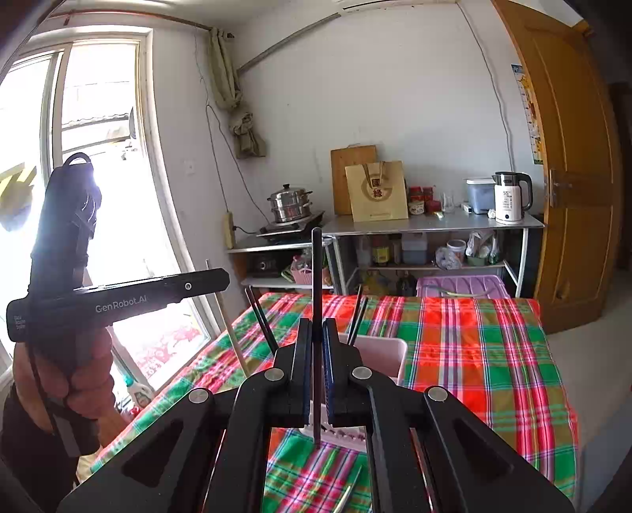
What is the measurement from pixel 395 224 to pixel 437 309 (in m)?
0.761

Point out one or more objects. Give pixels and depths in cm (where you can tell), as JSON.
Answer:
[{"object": "metal utensil", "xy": [348, 493]}, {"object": "pink divided utensil holder", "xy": [385, 355], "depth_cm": 28.9}, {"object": "black chopstick", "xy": [316, 276]}]

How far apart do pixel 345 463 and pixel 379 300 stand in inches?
16.57

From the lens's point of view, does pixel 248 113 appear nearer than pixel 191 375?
No

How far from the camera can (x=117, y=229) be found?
5.688ft

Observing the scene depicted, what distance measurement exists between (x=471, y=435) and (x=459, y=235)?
5.170ft

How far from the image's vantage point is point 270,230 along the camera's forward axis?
1418 millimetres

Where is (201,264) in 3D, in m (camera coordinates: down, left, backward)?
(-0.003, 0.686, -1.377)

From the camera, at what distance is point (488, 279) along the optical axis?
1.163 meters

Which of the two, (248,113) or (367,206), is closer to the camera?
(367,206)

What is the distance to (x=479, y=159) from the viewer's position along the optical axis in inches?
44.17

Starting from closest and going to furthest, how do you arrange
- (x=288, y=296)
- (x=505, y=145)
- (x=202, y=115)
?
(x=288, y=296) → (x=505, y=145) → (x=202, y=115)

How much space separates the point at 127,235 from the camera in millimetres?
1858

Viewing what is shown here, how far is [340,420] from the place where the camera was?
6.4cm

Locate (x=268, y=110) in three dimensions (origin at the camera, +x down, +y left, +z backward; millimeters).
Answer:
(-1139, 339, -1512)

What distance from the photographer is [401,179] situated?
3.811 ft

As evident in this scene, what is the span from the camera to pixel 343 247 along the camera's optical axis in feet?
4.460

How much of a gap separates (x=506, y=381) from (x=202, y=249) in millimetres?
1519
